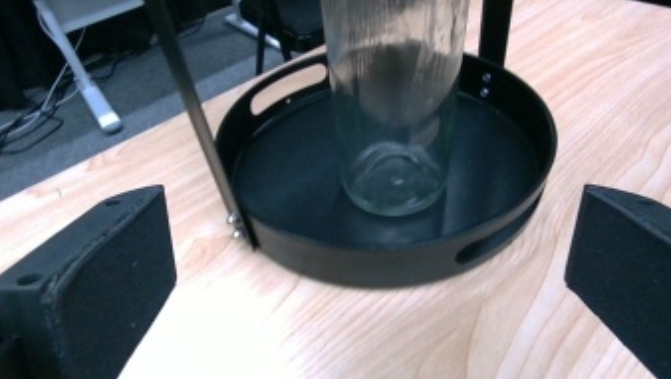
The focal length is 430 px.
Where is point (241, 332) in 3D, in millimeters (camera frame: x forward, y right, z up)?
(259, -57, -87)

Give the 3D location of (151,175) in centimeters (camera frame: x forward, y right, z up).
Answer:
(37.7, -16.1, 1.2)

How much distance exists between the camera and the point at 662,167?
321 millimetres

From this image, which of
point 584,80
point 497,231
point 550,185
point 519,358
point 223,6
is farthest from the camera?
point 223,6

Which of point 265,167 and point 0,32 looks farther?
point 0,32

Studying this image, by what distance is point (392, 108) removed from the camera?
25.5 centimetres

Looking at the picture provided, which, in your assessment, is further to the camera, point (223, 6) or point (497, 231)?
point (223, 6)

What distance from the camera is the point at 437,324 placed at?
251mm

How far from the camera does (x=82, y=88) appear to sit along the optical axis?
172.1 centimetres

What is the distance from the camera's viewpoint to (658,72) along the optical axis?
0.410 m

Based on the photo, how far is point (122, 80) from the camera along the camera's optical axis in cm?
189.4

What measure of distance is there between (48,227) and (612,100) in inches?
19.39

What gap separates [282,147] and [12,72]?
193.8cm

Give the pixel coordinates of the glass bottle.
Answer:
[394,82]

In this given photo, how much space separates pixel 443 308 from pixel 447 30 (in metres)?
0.159

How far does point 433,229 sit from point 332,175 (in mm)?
95

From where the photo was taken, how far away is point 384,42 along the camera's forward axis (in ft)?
0.759

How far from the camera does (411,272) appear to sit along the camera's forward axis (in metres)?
0.257
